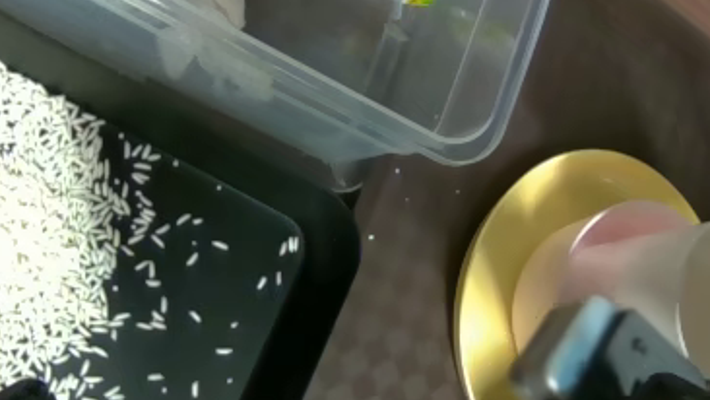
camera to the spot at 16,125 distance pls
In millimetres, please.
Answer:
244
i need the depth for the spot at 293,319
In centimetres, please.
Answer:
28.3
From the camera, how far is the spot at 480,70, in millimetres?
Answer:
232
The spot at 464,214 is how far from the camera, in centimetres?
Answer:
33.0
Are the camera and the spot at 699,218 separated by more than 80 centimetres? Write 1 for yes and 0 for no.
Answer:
0
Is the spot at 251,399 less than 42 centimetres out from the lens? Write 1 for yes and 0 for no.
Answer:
1
